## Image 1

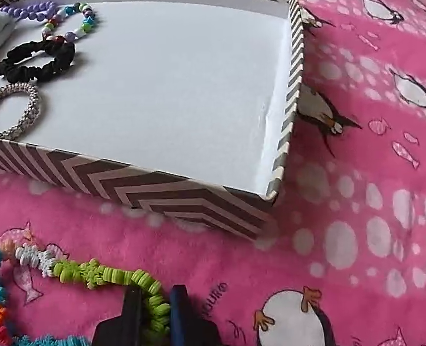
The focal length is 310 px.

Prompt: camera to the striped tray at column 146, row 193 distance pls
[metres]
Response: 0.119

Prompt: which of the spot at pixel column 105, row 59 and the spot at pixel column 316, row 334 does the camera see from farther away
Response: spot at pixel column 105, row 59

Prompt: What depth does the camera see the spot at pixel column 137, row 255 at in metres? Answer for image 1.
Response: 0.127

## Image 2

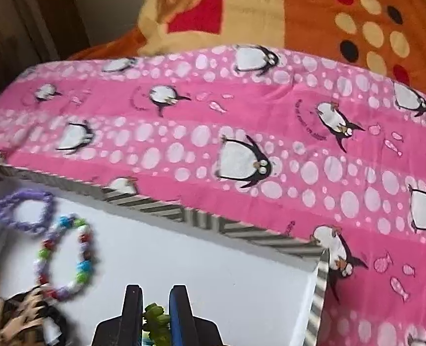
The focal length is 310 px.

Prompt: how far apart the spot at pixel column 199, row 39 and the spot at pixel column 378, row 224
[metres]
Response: 0.308

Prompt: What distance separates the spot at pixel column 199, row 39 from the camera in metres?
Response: 0.385

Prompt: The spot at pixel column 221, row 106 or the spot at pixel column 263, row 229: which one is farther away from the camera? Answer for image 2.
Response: spot at pixel column 221, row 106

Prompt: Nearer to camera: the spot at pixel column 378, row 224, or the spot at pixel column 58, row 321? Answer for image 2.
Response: spot at pixel column 58, row 321

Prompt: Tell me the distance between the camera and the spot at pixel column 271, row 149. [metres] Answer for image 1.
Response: 0.157

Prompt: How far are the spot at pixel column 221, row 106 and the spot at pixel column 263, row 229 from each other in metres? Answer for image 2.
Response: 0.162

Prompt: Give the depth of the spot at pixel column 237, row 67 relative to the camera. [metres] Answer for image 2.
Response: 0.343

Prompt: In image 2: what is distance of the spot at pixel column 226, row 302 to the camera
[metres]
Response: 0.205

